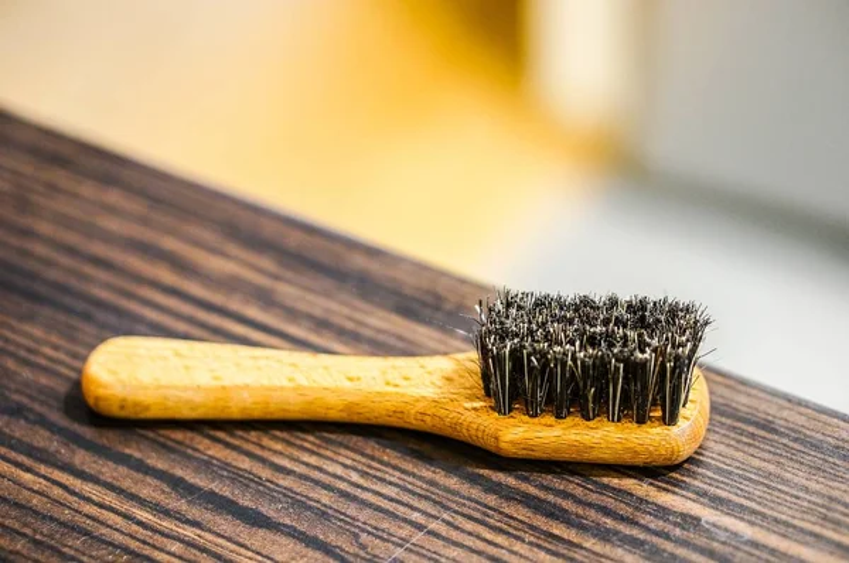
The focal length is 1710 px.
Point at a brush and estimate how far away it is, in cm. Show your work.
Pixel: (460, 396)
Edges: (82, 384), (702, 379)
Size in the image = √((702 − 82)² + (384 − 379)²) = 620 px
Actual size ≈ 14.5 cm
Distance from the camera = focal length × actual size ÷ size in the image = 1710 × 14.5 ÷ 620 = 40.0 cm
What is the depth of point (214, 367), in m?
0.416
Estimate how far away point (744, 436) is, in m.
0.412
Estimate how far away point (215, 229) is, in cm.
49.1
